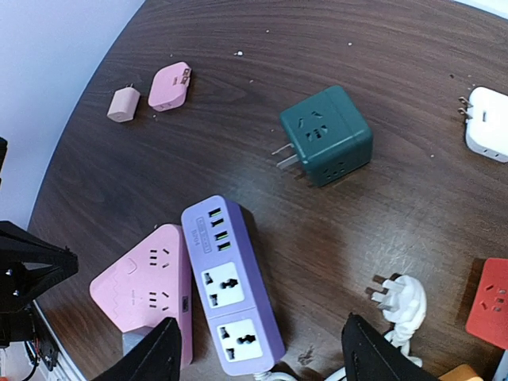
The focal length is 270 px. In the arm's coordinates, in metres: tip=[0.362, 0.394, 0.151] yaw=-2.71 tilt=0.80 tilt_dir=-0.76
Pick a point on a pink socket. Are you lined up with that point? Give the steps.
Pink socket: pixel (143, 286)
Where the gripper would land, going straight down: (319, 298)
Gap right in the picture ≈ -0.162 m
Gap up in the picture ≈ 0.009 m
Picture right, in the arm's axes = (cos(yaw), sin(yaw)) = (cos(-2.71), sin(-2.71)) = (-0.908, -0.418)
Picture up, in the arm's axes = (-sin(yaw), cos(yaw)) = (0.418, -0.908)
Move = gap right · picture right + gap up · picture up = -0.162 · (-0.908, -0.418) + 0.009 · (0.418, -0.908) = (0.151, 0.060) m
Goal = tip + move = (0.362, 0.394) + (0.151, 0.060) = (0.513, 0.454) m
Length of the move = √(0.151² + 0.060²) = 0.162 m
Lined up (within 0.02 m)? 0.162 ≥ 0.02, so no
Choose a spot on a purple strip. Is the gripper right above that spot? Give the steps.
Purple strip: pixel (230, 286)
Where the gripper would land, going straight down: (319, 298)
Gap right in the picture ≈ -0.070 m
Gap up in the picture ≈ 0.013 m
Picture right, in the arm's axes = (cos(yaw), sin(yaw)) = (cos(-2.71), sin(-2.71)) = (-0.908, -0.418)
Picture up, in the arm's axes = (-sin(yaw), cos(yaw)) = (0.418, -0.908)
Move = gap right · picture right + gap up · picture up = -0.070 · (-0.908, -0.418) + 0.013 · (0.418, -0.908) = (0.069, 0.017) m
Goal = tip + move = (0.362, 0.394) + (0.069, 0.017) = (0.431, 0.411) m
Length of the move = √(0.069² + 0.017²) = 0.071 m
Lined up (within 0.02 m)? 0.071 ≥ 0.02, so no
